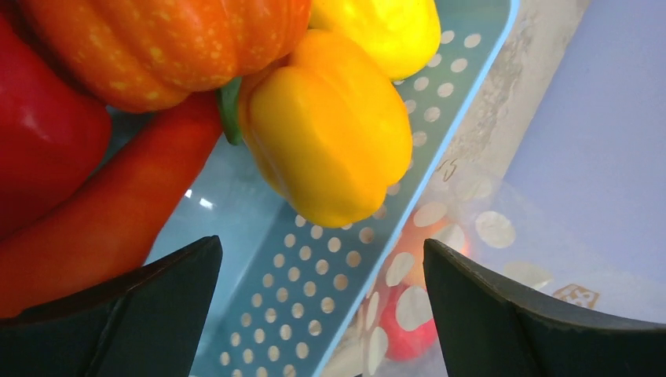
Question: I want to know how far the spot at [316, 63] is from the camera. Reply in plain English.
Answer: The spot at [316, 63] sits about 126 mm away.

Question: Depth estimate for the spot at [115, 68], please. Reply in plain English.
Answer: It's about 85 mm away.

Question: depth of the spot at [197, 46]
Reply in plain English.
Answer: 87 mm or so.

Question: depth from camera for the spot at [221, 52]
Reply in plain English.
Answer: Looks like 91 mm.

Question: does the spot at [60, 307] sit closer to the lens than the spot at [570, 51] does
Return a boolean.
Answer: True

